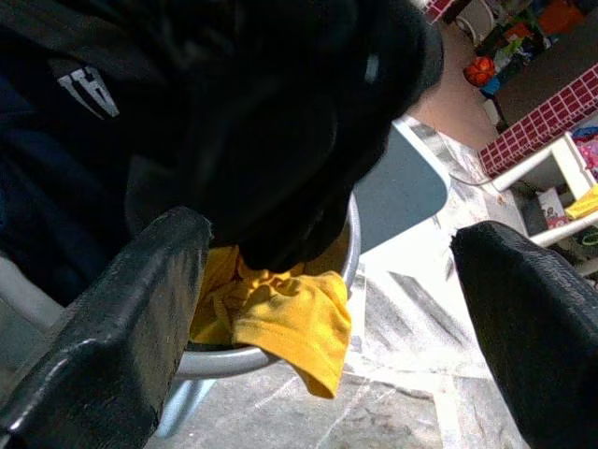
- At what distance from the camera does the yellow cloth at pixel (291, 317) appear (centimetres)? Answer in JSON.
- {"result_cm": 29.3}
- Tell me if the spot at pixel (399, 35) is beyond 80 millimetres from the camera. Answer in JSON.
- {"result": true}
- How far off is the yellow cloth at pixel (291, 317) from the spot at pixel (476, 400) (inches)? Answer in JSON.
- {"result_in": 45.5}
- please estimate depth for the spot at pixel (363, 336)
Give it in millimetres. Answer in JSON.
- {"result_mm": 1096}
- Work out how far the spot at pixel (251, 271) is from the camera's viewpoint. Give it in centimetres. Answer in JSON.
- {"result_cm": 38.0}
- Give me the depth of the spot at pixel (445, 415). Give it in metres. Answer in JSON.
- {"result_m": 1.095}
